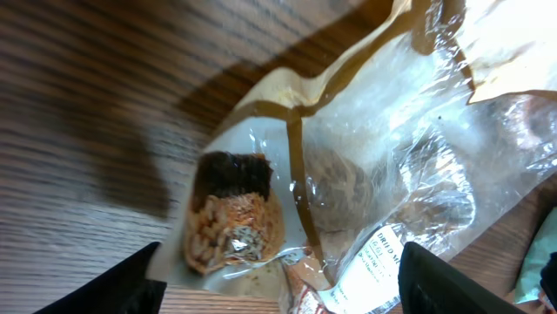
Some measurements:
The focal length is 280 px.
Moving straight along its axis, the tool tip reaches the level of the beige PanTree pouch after 2.2cm.
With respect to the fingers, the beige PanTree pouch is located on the right.
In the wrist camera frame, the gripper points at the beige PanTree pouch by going up.
